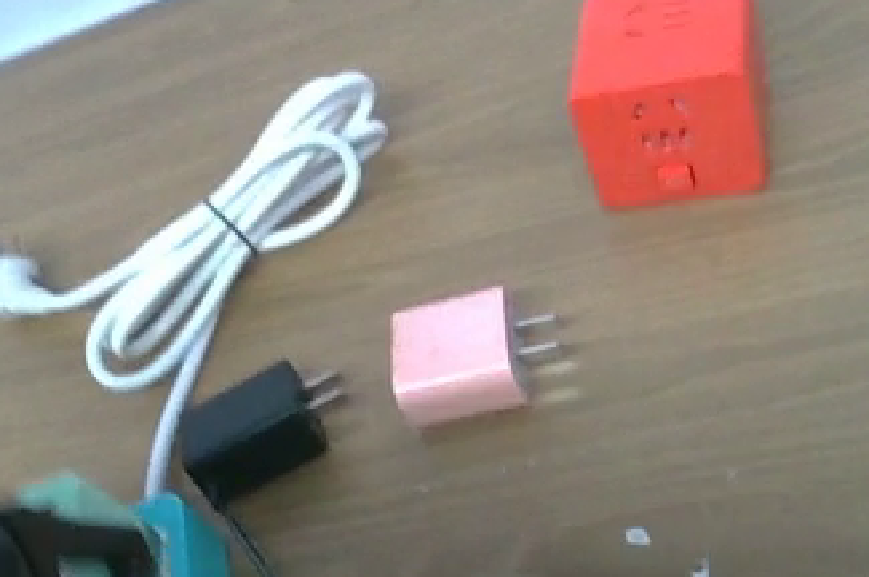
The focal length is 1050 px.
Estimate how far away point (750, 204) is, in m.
0.376
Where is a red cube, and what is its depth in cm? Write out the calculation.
Location: (664, 100)
Opposite edges: (571, 98), (760, 73)
Span in pixels = sqrt((760 - 571)^2 + (98 - 73)^2) = 191 px
Actual span: about 6.1 cm
Distance = focal length * actual span / span in pixels = 1050 * 6.1 / 191 = 33.5 cm
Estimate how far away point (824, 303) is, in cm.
34.0
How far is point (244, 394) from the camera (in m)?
0.392
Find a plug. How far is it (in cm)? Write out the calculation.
Location: (255, 434)
Opposite edges: (183, 469), (337, 389)
Span in pixels = sqrt((337 - 183)^2 + (469 - 389)^2) = 174 px
Actual span: about 6.8 cm
Distance = focal length * actual span / span in pixels = 1050 * 6.8 / 174 = 41.0 cm
